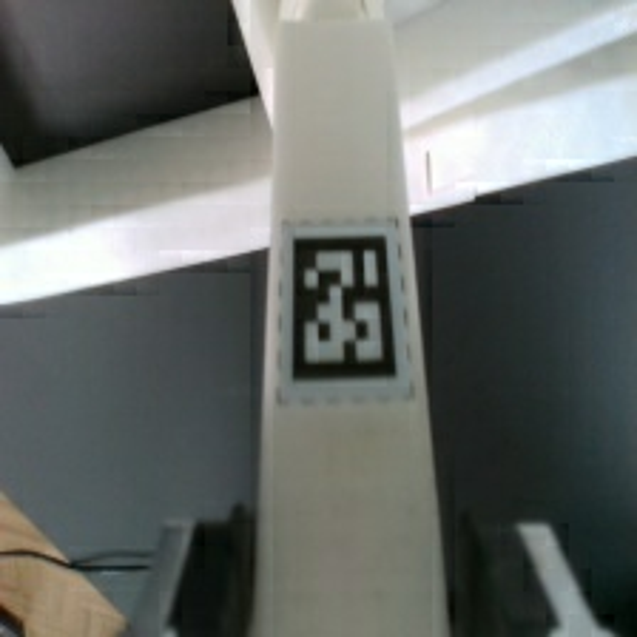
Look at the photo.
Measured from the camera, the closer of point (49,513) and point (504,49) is point (504,49).
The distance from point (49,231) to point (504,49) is 18.1 cm.
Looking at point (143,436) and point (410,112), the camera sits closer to point (410,112).
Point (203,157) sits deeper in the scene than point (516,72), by 3.8 cm.
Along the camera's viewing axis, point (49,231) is 18.9 cm out.
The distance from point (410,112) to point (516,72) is 3.4 cm.
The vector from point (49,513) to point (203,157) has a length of 31.5 cm.
